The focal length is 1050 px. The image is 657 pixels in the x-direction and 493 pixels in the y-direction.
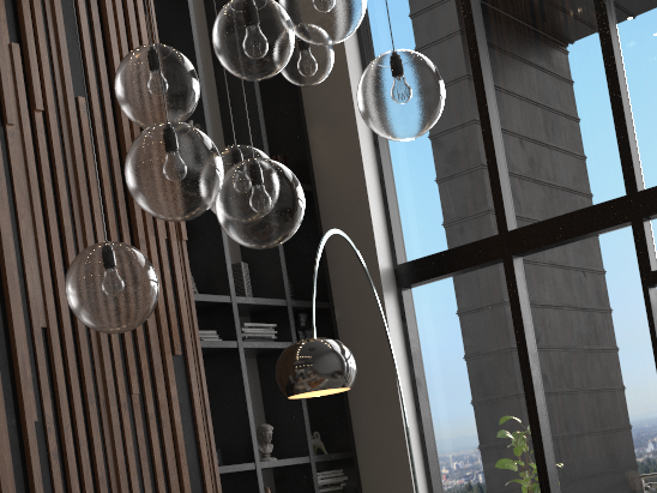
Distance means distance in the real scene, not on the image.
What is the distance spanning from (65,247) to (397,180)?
2.66 metres

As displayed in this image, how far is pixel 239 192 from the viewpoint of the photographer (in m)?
2.75

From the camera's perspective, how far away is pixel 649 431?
5.98 metres

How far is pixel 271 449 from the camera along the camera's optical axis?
257 inches

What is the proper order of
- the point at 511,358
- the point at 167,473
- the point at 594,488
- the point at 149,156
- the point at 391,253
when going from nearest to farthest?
the point at 149,156
the point at 167,473
the point at 594,488
the point at 511,358
the point at 391,253

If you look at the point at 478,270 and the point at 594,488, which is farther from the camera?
the point at 478,270

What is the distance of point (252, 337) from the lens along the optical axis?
6579 mm

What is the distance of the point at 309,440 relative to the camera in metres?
6.64

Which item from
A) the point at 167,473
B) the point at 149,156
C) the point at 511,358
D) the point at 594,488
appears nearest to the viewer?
the point at 149,156

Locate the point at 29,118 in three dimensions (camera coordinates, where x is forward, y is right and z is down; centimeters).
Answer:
(544, -149, -62)

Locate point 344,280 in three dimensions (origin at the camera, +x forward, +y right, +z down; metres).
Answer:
(7.16, 0.11, 0.23)

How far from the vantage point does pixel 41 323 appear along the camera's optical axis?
5122mm

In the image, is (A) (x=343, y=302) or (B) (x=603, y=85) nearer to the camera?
(B) (x=603, y=85)

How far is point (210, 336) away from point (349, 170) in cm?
164

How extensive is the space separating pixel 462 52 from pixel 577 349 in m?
2.09

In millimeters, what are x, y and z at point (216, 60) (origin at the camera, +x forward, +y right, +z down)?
(7388, -751, -1227)

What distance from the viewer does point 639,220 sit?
604 cm

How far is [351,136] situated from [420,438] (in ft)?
6.79

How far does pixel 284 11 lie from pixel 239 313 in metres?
4.49

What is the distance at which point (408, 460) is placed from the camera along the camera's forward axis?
22.0 ft

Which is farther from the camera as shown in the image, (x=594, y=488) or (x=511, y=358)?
(x=511, y=358)

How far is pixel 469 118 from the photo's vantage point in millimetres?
6960

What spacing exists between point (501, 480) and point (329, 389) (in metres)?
2.95
